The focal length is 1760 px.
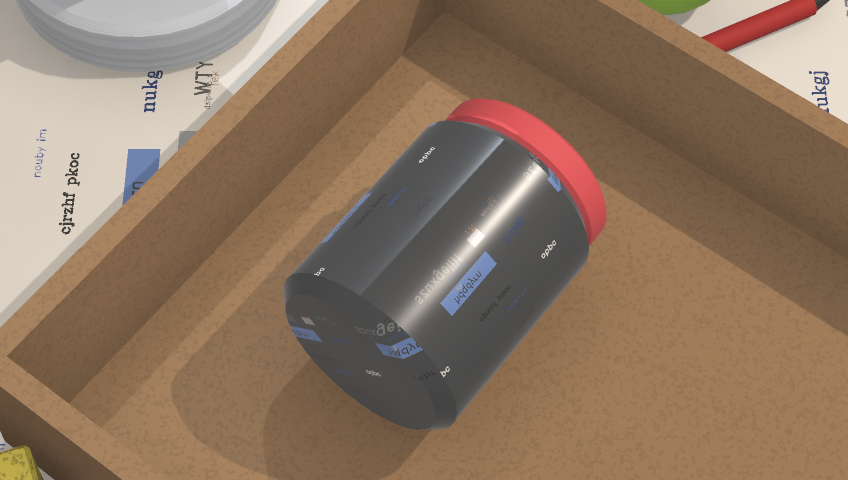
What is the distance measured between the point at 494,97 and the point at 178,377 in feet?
0.655

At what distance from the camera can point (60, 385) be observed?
720 millimetres

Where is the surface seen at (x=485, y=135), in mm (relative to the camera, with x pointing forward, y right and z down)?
(703, 25, -42)

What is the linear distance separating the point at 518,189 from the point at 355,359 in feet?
0.307

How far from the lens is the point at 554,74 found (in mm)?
821

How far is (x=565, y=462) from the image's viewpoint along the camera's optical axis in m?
0.726

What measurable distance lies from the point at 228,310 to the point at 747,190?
237 millimetres

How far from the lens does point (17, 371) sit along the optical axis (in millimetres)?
664

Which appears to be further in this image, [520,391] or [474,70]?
[474,70]

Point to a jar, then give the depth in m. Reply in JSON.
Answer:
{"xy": [446, 263], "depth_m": 0.674}

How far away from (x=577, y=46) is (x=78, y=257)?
9.76 inches

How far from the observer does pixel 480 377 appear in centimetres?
68.9

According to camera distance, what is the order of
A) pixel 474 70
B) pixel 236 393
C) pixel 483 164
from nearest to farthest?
pixel 483 164 → pixel 236 393 → pixel 474 70

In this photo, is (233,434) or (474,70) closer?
(233,434)

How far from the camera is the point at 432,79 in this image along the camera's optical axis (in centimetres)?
82.3

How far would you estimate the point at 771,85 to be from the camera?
0.735 metres

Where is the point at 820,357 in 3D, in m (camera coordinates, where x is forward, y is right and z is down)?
(0.752, 0.170, 0.050)

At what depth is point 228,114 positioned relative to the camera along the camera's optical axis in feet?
2.376
